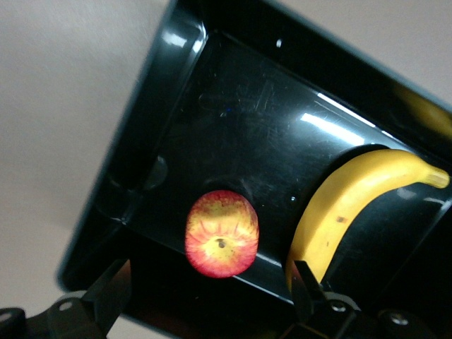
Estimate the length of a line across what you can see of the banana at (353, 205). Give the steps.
Physical size ≈ 15.3 cm
Endpoints: (288, 255), (418, 157)
Size in pixels = √((418 - 288)² + (255 - 157)²) = 163 px
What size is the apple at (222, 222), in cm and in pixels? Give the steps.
Physical size ≈ 7.8 cm
Endpoints: (222, 190), (222, 277)
Size in pixels = 277 - 190 = 87 px
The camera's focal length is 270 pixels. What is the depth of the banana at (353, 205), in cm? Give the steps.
Depth = focal length × physical size / size in pixels = 270 × 15.3 / 163 = 25.3 cm
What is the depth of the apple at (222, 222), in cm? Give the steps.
Depth = focal length × physical size / size in pixels = 270 × 7.8 / 87 = 24.2 cm
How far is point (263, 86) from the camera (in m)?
0.259
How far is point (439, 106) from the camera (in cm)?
16.8
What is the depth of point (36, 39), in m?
0.253
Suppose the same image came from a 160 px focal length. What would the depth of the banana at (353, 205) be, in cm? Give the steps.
Depth = focal length × physical size / size in pixels = 160 × 15.3 / 163 = 15.0 cm
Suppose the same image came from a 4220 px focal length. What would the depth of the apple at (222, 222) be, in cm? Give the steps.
Depth = focal length × physical size / size in pixels = 4220 × 7.8 / 87 = 378.3 cm
